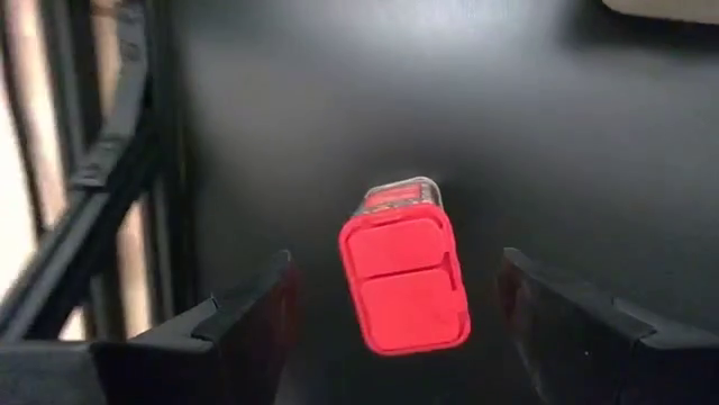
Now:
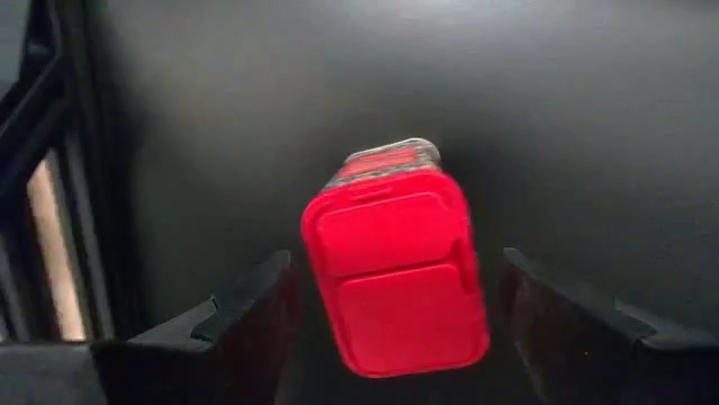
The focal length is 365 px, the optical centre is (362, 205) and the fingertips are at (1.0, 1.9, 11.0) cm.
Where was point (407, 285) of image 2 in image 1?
[411, 283]
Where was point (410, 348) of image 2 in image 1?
[414, 331]
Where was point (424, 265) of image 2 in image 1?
[423, 270]
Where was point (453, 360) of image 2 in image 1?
[446, 341]
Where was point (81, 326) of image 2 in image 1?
[148, 323]
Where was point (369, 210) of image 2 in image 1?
[385, 231]
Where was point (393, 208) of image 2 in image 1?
[402, 230]
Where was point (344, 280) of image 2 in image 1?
[367, 280]
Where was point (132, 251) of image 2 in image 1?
[193, 262]
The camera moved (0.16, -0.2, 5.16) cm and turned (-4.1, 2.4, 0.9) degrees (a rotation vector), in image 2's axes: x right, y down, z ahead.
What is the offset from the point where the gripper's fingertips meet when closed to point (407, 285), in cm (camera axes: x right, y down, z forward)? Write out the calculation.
Same point in image 1: (411, 283)
Lens distortion: small
With the camera's turn undone = (411, 283) rotated by (4.1, -2.4, -0.9) degrees = (396, 255)
Disparity in y = 255 - 285 = -30 px
Pixels from centre = 255 - 205 = 50 px
Depth = (focal length * move down - pixels from centre * move ahead) / disparity = (365 * (-0.2) - 50 * 5.16) / (-30) = (-73 - 258) / (-30) = -331 / (-30) = 11.0 cm
Right of the camera = (x - centre x) * depth / focal length = (407 - 362) * 11.0 / 365 = 1.4 cm
Down from the camera = (y - centre y) * depth / focal length = (285 - 205) * 11.0 / 365 = 2.4 cm
From the fingertips = (right, down, depth) - fingertips = (1.4, 2.4, 11.0) - (1.0, 1.9, 11.0) = (0.4, 0.5, 0.0) cm
Would the fingertips close on that exact spot? yes
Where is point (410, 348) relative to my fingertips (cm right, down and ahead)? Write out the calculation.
Same point in image 1: (414, 331)
Lens distortion: small
With the camera's turn undone = (414, 331) rotated by (4.1, -2.4, -0.9) degrees = (399, 301)
Disparity in y = 301 - 348 = -47 px
Pixels from centre = 301 - 205 = 96 px
Depth = (focal length * move down - pixels from centre * move ahead) / disparity = (365 * (-0.2) - 96 * 5.16) / (-47) = (-73 - 495.36) / (-47) = -568.36 / (-47) = 12.1 cm
Right of the camera = (x - centre x) * depth / focal length = (410 - 362) * 12.1 / 365 = 1.6 cm
Down from the camera = (y - centre y) * depth / focal length = (348 - 205) * 12.1 / 365 = 4.7 cm
From the fingertips = (right, down, depth) - fingertips = (1.6, 4.7, 12.1) - (1.0, 1.9, 11.0) = (0.6, 2.8, 1.1) cm
Would the fingertips close on that exact spot? no
